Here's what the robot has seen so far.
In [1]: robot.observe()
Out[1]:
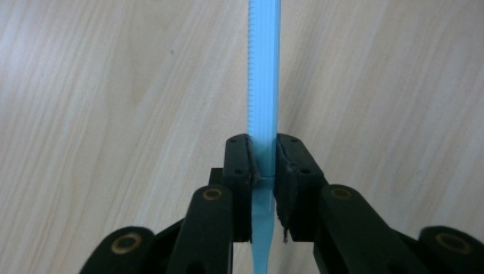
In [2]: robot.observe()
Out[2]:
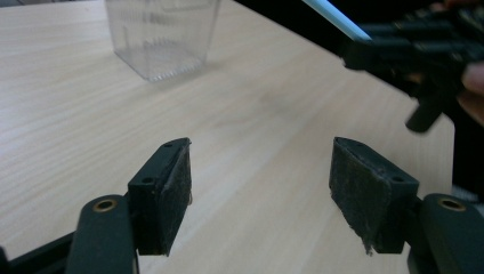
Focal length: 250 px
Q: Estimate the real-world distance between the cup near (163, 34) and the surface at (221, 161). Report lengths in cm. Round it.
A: 15
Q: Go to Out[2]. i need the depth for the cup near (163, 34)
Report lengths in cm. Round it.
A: 27
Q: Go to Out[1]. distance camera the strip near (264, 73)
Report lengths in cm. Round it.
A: 9
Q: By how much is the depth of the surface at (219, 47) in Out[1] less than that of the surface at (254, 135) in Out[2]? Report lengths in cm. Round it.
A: 12
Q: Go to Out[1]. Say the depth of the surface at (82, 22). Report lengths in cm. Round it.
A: 18
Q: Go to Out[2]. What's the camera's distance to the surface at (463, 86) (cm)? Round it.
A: 18
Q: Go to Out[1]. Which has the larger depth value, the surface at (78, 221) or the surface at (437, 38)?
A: surface at (78, 221)
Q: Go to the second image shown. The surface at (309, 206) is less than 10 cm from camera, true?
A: no
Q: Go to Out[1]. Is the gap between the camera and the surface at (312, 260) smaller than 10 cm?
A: no
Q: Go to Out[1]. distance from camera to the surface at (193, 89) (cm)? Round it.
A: 17
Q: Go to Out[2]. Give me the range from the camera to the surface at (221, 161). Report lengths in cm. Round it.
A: 25
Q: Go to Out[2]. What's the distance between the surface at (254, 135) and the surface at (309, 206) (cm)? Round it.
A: 10
